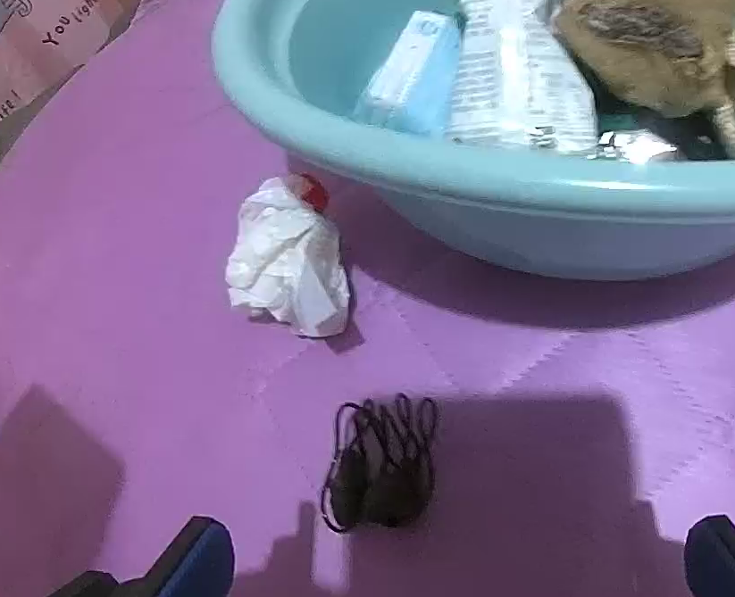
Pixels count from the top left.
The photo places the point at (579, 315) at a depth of 184 millimeters.
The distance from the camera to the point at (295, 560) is 168 millimeters.
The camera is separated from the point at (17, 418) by 237 millimeters.
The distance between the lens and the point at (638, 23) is 161 millimeters.
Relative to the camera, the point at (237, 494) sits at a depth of 186 millimeters.
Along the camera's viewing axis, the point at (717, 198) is 87 millimeters out.
